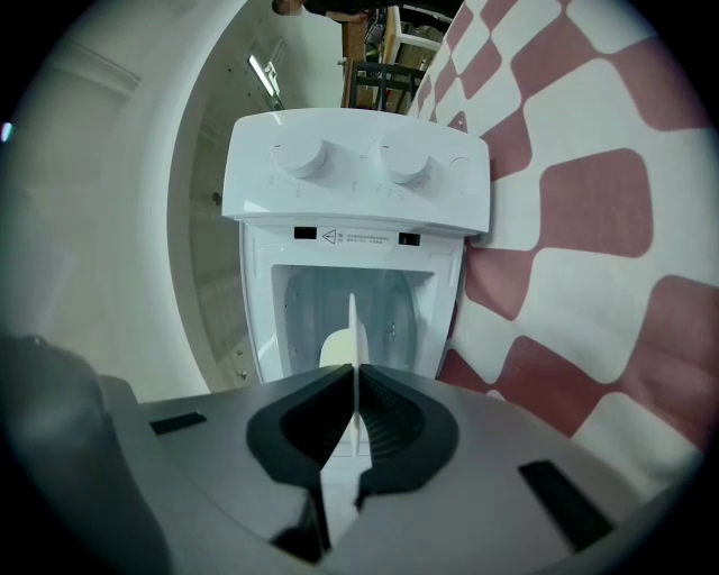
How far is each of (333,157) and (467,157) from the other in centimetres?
11.8

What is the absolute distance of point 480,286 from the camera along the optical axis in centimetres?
16.3

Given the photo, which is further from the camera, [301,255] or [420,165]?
[301,255]

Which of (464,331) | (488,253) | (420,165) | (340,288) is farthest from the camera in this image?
(340,288)

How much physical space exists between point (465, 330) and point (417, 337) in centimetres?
6.1

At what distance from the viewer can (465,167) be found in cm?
11.9

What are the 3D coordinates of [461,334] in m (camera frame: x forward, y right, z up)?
(0.190, 0.125, -0.064)

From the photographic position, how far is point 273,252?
0.158 m

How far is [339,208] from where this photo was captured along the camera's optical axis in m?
0.122

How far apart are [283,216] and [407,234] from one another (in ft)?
0.375

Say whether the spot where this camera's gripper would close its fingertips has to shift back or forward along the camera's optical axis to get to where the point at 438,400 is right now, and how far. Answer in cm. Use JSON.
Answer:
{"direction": "back", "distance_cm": 4.5}

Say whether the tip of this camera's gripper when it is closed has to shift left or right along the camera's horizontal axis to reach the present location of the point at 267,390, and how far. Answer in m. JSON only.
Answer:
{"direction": "left", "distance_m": 0.036}

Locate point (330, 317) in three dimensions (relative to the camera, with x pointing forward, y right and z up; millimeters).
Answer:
(436, -79, -90)

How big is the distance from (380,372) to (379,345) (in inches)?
14.17

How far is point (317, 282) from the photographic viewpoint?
405mm

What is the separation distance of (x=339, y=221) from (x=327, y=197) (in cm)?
2.6

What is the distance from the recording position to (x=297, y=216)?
0.128 m

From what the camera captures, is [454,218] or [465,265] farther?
[465,265]

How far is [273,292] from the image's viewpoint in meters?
0.167

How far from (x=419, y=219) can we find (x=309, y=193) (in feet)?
0.288

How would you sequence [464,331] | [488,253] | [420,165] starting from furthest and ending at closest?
[464,331] → [488,253] → [420,165]

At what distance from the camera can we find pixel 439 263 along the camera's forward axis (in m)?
0.171

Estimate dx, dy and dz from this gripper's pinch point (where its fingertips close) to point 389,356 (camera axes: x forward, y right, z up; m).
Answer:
(0.232, 0.066, -0.102)

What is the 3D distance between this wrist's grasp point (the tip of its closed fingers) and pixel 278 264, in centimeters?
11.8

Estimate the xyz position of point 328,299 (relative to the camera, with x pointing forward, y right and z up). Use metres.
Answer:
(0.425, -0.082, -0.041)

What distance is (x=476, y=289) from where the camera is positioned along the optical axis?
16.9 centimetres

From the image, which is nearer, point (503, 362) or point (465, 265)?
point (503, 362)
